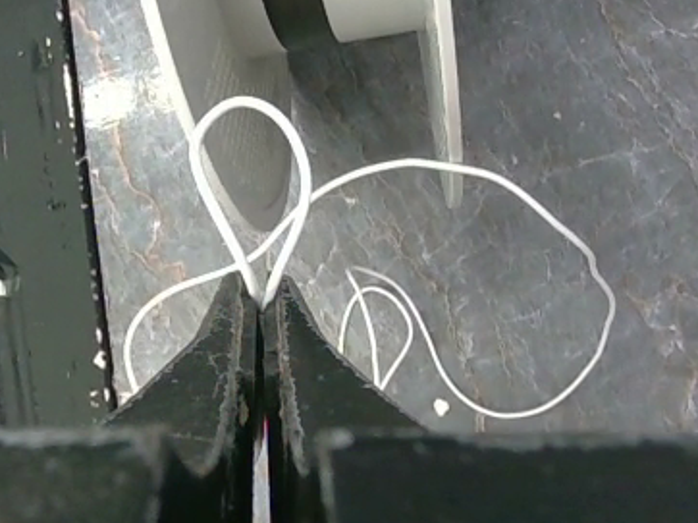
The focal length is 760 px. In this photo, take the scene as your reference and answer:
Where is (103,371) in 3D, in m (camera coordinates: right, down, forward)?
(-0.118, 0.053, 0.357)

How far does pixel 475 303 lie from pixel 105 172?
0.184 m

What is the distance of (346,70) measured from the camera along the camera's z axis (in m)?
0.342

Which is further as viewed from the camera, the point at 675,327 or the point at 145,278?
the point at 145,278

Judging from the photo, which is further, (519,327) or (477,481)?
(519,327)

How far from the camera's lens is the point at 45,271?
35.8 centimetres

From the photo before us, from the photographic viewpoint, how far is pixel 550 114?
1.094ft

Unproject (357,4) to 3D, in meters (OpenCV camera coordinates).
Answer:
(0.003, -0.077, 0.222)

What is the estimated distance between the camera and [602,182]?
33.3 centimetres

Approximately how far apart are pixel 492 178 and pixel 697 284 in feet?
0.309

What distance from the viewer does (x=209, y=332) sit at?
11.2 cm

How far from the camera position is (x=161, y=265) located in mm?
353

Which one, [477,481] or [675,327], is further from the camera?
[675,327]

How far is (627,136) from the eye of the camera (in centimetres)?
33.1

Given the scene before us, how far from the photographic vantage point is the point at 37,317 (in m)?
0.359

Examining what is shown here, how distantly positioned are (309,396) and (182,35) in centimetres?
11.7

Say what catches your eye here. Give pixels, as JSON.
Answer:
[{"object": "cable", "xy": [247, 186]}]

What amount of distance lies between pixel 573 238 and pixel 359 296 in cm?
9.5
